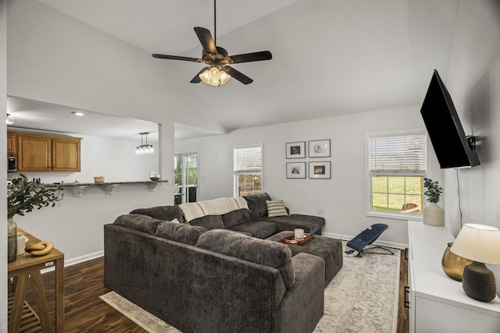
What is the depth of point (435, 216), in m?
2.861
